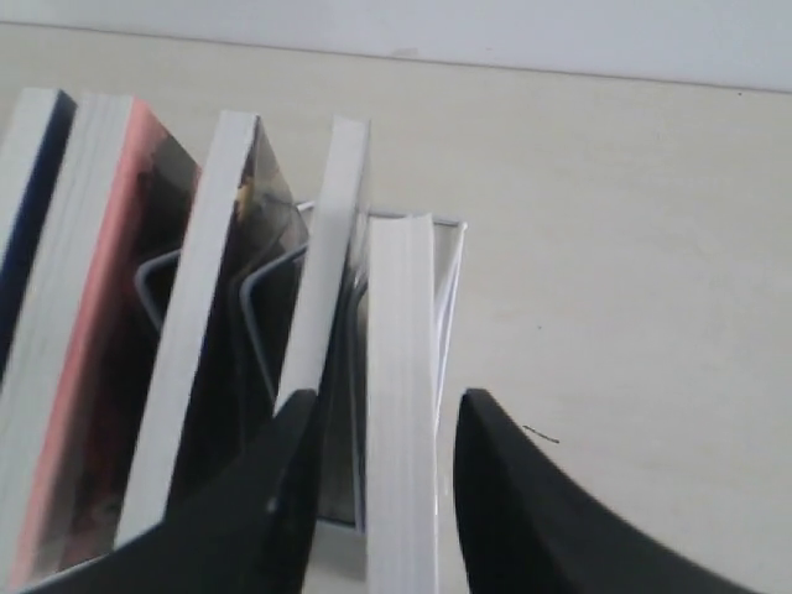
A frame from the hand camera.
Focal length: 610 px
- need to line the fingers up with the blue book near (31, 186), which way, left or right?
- Left!
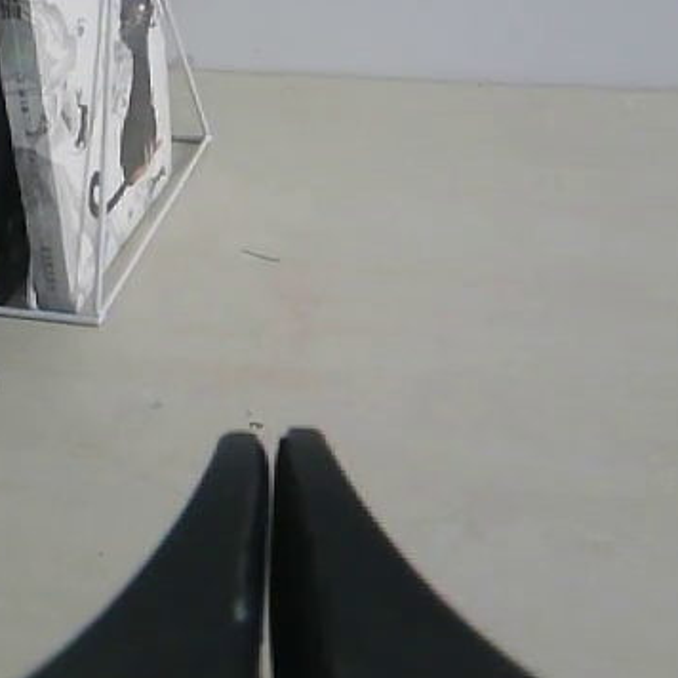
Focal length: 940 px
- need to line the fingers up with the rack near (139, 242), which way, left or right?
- Left!
